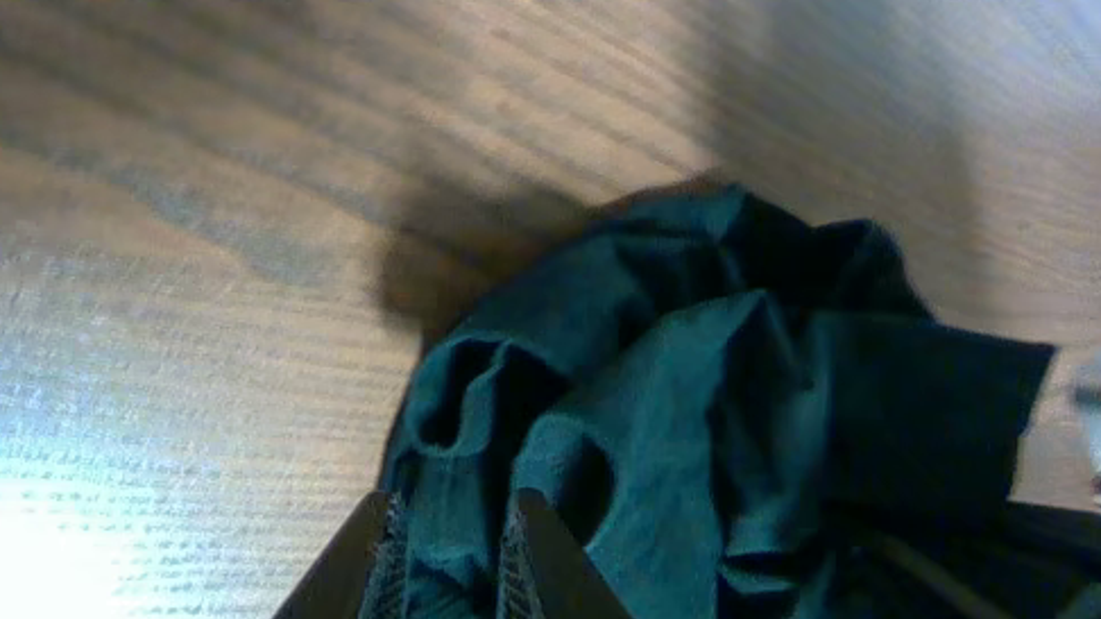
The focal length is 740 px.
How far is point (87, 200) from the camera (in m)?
0.15
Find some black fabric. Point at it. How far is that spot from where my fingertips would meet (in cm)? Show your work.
Where the fingertips would meet: pixel (436, 527), depth ≈ 9.5 cm
Black fabric: pixel (712, 379), depth ≈ 21.5 cm
Forward = object depth - fingertip depth = 21.5 - 9.5 = 12.0 cm
Right of the fingertips ≈ 7.9 cm
Down from the fingertips ≈ -0.1 cm
Total distance = √(forward² + right² + down²) = √(12.0² + 7.9² + (-0.1)²) = 14.4 cm
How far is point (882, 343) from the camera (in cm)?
20.9
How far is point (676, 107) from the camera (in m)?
0.24
